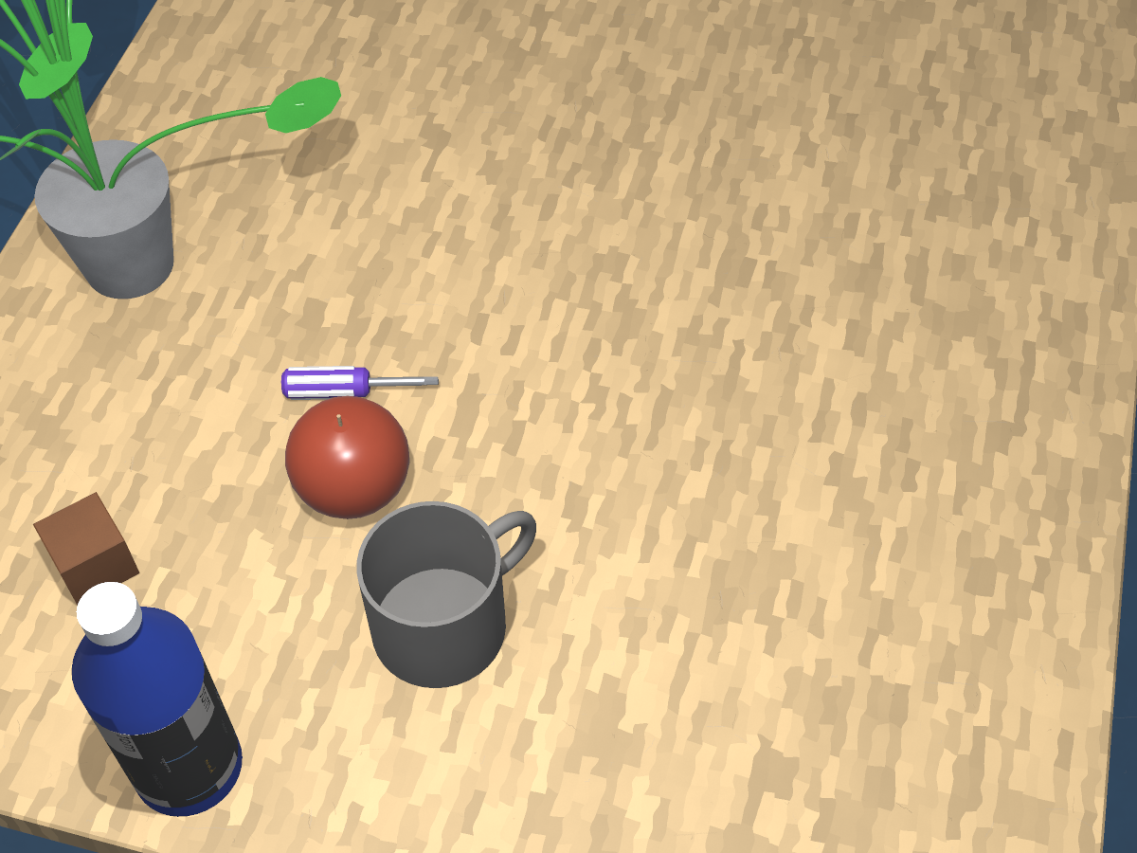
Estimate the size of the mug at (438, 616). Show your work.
True span ≈ 11.7 cm
Edge pixels: (430, 688), (451, 503)
Span in the image = √((451 - 430)² + (688 - 503)²) = 186 px
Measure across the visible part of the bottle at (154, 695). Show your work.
True span ≈ 6.5 cm
Edge pixels: (96, 725), (208, 669)
Span in the image = √((208 - 96)² + (725 - 669)²) = 125 px
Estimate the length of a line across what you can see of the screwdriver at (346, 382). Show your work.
True span ≈ 10.9 cm
Edge pixels: (281, 382), (438, 382)
Span in the image = 438 - 281 = 157 px
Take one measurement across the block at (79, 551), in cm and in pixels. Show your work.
True span ≈ 4.4 cm
Edge pixels: (55, 565), (119, 531)
Span in the image = √((119 - 55)² + (565 - 531)²) = 72 px
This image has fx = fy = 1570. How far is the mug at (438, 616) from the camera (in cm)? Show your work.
Depth = focal length · true span / span in the image = 1570 · 11.7 / 186 = 98.8 cm
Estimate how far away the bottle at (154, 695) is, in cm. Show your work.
Depth = focal length · true span / span in the image = 1570 · 6.5 / 125 = 81.6 cm
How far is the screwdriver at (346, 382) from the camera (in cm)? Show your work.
Depth = focal length · true span / span in the image = 1570 · 10.9 / 157 = 109.0 cm
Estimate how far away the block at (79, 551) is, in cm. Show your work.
Depth = focal length · true span / span in the image = 1570 · 4.4 / 72 = 95.9 cm
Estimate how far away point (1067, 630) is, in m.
1.012
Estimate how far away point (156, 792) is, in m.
0.913
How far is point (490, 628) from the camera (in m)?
0.966
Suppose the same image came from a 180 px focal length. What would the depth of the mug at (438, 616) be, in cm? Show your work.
Depth = focal length · true span / span in the image = 180 · 11.7 / 186 = 11.3 cm
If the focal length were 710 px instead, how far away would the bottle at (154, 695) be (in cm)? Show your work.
Depth = focal length · true span / span in the image = 710 · 6.5 / 125 = 36.9 cm
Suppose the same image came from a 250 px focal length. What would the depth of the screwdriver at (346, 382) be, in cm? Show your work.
Depth = focal length · true span / span in the image = 250 · 10.9 / 157 = 17.4 cm
